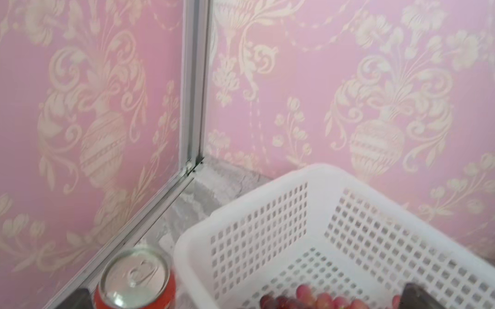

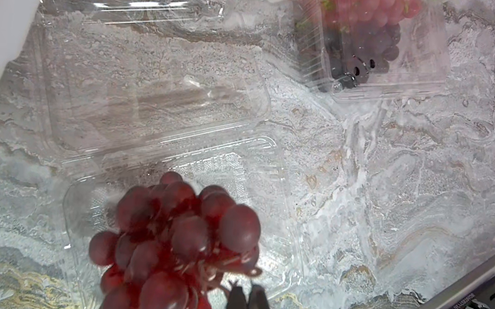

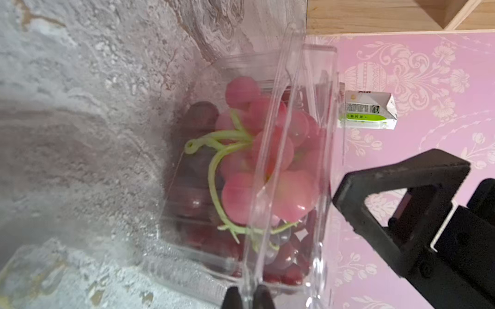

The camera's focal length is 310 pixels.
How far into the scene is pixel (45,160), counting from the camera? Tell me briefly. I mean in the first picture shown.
Pixel (45,160) appears at a camera distance of 32.6 cm.

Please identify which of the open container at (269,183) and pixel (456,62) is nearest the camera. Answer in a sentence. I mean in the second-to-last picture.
Of the open container at (269,183) and pixel (456,62), the shallower in depth is the open container at (269,183).

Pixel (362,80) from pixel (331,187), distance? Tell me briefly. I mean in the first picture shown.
distance from pixel (362,80) to pixel (331,187) is roughly 16.0 cm

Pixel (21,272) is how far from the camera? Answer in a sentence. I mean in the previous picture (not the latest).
From the look of it, pixel (21,272) is 23.7 cm from the camera.

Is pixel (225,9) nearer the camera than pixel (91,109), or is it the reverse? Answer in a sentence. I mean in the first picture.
For pixel (225,9) versus pixel (91,109), closer to the camera is pixel (91,109).

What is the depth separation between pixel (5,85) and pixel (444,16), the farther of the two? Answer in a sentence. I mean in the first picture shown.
Behind pixel (5,85), at a greater camera distance, sits pixel (444,16), by 13.1 cm.

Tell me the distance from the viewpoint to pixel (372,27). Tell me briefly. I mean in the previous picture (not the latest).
Pixel (372,27) sits 31.9 cm from the camera.

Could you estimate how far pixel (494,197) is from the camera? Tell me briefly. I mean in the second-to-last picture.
The distance between the lens and pixel (494,197) is 49.6 cm.

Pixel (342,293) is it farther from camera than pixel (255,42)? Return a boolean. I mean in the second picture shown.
true

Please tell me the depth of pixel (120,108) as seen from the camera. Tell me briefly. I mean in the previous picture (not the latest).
From the lens, pixel (120,108) is about 26.3 cm away.

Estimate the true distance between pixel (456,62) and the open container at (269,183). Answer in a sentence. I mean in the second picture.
distance from pixel (456,62) to the open container at (269,183) is roughly 36.0 cm

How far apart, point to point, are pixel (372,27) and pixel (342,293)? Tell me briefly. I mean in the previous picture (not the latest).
The distance separating pixel (372,27) and pixel (342,293) is roughly 27.6 cm.

